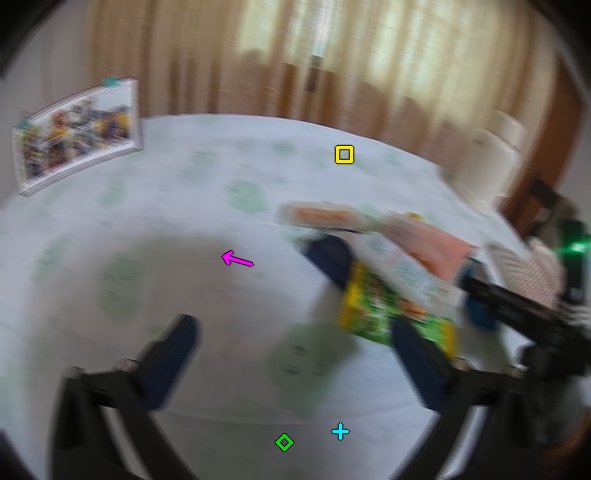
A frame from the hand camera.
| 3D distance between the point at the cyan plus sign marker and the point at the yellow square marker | 42.4 centimeters |
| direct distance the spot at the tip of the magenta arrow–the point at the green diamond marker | 15.1 centimeters |
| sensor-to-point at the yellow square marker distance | 40.1 centimeters |
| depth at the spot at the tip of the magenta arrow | 18.8 centimeters |
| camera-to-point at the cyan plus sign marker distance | 10.6 centimeters |
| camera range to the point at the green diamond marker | 9.8 centimeters |
